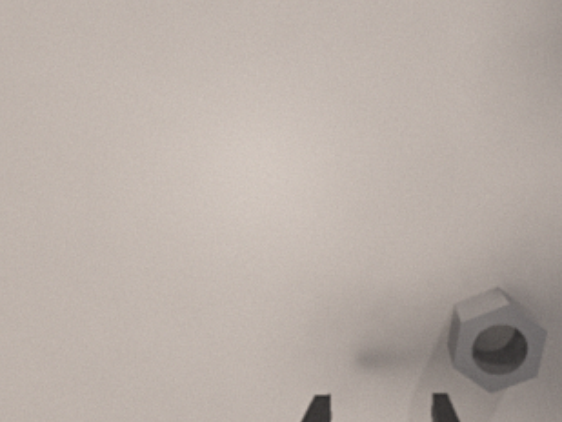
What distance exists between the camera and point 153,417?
0.158 metres

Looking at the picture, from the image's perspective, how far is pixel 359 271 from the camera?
0.129 m

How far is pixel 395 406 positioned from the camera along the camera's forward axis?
5.32 inches

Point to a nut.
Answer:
(504, 359)

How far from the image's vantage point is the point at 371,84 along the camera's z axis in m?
0.117

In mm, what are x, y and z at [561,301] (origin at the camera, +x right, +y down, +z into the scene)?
(88, 29, 114)

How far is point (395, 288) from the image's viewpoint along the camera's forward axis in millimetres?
127

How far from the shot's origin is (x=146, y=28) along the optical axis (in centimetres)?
13.1

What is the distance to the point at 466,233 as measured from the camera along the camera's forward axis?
4.64 inches

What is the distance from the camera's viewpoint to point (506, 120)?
0.109 metres
